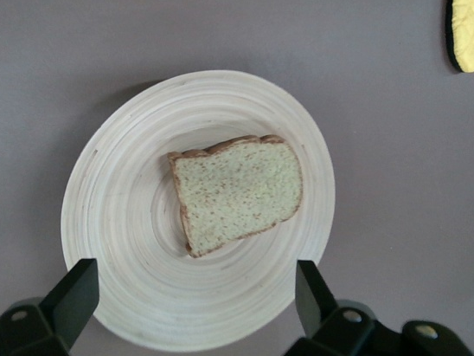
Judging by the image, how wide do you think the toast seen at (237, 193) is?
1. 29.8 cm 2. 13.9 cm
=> 2. 13.9 cm
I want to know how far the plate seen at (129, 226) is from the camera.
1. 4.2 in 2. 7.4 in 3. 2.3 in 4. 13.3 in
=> 4. 13.3 in
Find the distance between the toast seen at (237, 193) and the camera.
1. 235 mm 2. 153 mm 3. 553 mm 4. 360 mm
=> 4. 360 mm
